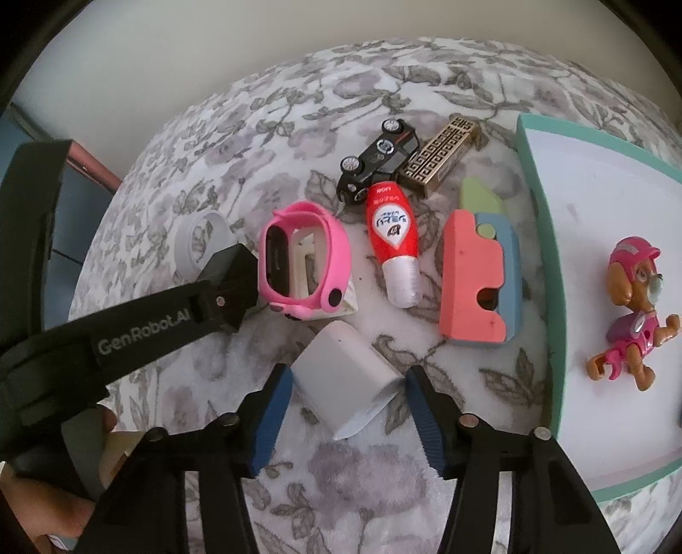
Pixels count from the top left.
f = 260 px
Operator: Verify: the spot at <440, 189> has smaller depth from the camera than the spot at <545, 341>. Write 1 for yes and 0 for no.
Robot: 0
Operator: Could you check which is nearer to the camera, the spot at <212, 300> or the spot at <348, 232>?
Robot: the spot at <212, 300>
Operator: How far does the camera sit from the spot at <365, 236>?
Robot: 16.1 cm
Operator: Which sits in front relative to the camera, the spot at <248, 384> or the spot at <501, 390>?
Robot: the spot at <501, 390>
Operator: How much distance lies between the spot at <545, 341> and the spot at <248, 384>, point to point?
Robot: 17.9 cm
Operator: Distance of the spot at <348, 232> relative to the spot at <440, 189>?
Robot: 6.9 cm
